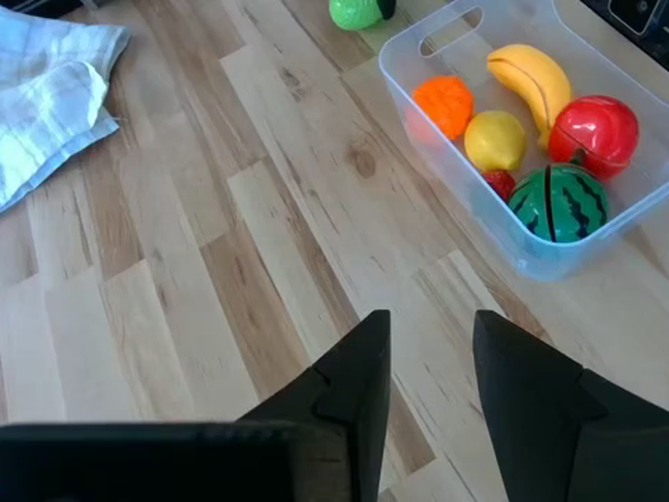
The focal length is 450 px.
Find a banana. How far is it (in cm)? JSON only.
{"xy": [533, 81], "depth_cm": 33.0}
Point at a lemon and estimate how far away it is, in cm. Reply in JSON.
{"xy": [495, 140], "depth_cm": 31.3}
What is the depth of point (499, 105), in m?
0.368
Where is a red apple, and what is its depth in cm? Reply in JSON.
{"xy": [595, 135], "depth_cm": 29.7}
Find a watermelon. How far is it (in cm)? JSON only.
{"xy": [560, 205], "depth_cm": 27.7}
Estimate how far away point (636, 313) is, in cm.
29.4
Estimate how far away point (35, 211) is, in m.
0.408
